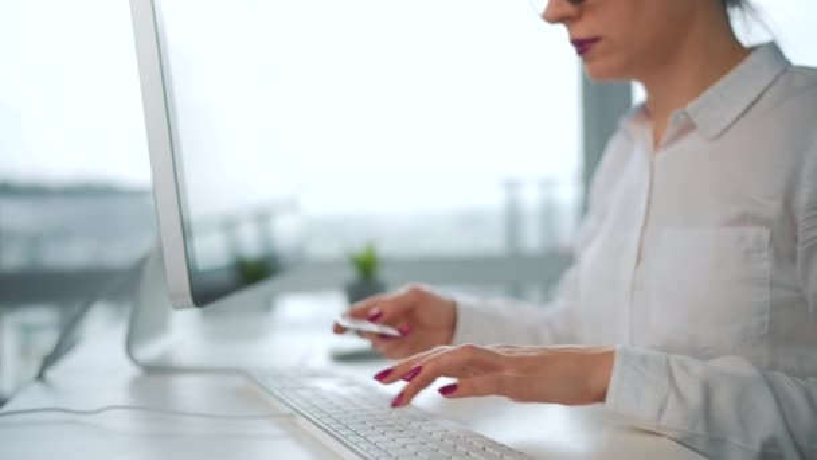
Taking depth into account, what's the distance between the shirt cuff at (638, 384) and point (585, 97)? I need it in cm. Best guess: 85.6 centimeters.
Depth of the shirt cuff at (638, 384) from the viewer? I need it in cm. Somewhere near 94.6 centimeters.
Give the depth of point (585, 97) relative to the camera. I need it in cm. The depth is 174.3 centimeters.
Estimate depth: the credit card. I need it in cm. That's 117.3 centimeters.
